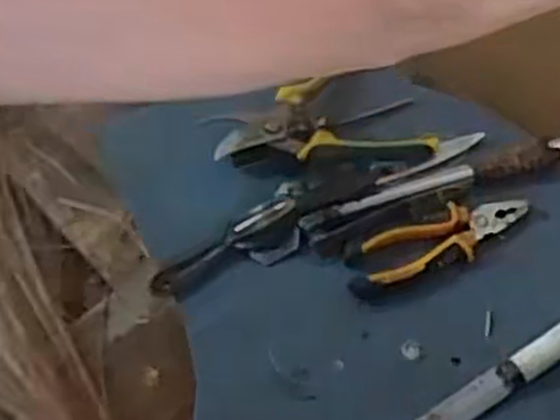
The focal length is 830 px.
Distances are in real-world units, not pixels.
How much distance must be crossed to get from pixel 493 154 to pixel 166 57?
43.1 centimetres

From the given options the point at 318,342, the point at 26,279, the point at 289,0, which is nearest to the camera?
the point at 289,0

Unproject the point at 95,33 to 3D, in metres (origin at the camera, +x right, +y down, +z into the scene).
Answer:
(-0.066, -0.063, 0.302)

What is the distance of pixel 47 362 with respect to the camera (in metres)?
0.79

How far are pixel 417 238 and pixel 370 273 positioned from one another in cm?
4.8

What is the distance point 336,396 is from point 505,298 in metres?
0.16

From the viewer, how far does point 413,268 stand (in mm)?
642

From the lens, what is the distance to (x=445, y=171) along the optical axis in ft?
2.26

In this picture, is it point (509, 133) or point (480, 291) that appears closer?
point (480, 291)

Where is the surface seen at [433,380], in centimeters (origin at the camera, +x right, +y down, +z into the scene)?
(11.5, 12.8, 61.6)

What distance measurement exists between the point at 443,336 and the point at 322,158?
17.5 centimetres

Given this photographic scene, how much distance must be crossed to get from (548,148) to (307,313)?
248 mm

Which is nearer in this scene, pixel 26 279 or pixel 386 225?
pixel 386 225

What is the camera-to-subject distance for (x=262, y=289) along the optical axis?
0.64 meters

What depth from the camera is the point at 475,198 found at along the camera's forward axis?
0.68 meters

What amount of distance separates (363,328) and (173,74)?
0.36 m

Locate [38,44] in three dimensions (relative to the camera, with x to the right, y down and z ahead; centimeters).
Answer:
(-8.5, -5.8, 29.9)

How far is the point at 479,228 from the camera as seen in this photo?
26.15 inches

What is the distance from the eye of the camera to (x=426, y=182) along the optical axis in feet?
2.23

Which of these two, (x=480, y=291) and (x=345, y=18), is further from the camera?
(x=480, y=291)

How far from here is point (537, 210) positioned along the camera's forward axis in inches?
26.72

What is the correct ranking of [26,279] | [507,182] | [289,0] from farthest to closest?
[26,279] > [507,182] > [289,0]

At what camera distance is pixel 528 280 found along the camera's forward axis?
65.6 cm
